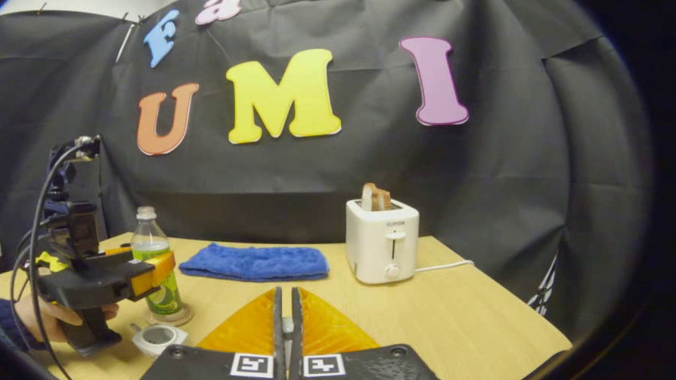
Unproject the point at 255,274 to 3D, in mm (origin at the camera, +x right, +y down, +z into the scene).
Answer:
(-170, 209, 468)

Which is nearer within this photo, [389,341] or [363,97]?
[389,341]

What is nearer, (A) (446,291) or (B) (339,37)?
(A) (446,291)

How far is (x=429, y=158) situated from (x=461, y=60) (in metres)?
0.354

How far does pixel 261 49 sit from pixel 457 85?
0.631 meters

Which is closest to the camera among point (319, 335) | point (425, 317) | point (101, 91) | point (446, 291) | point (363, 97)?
point (319, 335)

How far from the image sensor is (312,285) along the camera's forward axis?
1.499 feet

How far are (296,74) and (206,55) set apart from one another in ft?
1.366

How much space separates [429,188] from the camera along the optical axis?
0.625 m

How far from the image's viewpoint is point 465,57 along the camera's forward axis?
533 mm

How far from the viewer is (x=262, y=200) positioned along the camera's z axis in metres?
0.665

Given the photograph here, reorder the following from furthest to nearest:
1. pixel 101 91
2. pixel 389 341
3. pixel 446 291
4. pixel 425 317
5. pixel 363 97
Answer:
pixel 101 91, pixel 363 97, pixel 446 291, pixel 425 317, pixel 389 341

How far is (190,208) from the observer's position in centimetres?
69.3

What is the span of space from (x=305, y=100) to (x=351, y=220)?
40.0 centimetres

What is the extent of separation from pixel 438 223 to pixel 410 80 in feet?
1.485

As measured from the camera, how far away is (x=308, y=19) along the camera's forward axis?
0.630 metres

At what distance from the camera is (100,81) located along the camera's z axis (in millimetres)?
664

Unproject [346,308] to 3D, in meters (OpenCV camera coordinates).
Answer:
(0.024, 0.229, 0.369)

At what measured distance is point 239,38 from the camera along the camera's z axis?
0.663 metres

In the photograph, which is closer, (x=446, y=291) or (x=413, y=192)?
(x=446, y=291)

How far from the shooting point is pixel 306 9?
0.627m

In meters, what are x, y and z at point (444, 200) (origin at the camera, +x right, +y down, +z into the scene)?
(0.297, 0.034, 0.624)

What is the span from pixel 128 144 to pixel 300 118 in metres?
0.755
